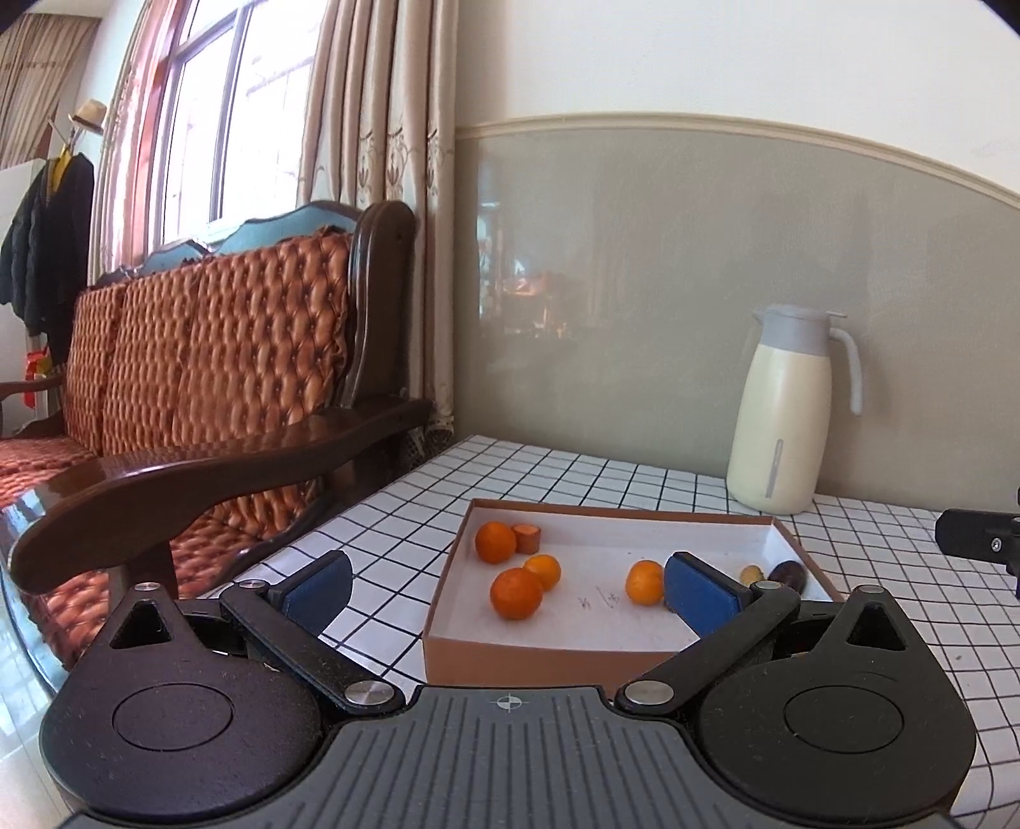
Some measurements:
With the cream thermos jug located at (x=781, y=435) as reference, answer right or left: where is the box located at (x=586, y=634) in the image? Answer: Left.
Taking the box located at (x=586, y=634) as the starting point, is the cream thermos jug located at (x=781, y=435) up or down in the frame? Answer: Up.
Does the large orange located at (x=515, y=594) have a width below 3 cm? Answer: No.
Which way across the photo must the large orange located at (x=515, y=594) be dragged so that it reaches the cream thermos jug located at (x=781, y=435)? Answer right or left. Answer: Right.
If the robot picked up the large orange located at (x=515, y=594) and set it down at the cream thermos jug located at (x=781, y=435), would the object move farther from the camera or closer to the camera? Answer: Farther.
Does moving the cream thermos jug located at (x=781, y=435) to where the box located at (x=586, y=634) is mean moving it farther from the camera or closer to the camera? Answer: Closer.
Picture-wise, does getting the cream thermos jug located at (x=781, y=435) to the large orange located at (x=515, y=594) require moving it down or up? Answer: Down.
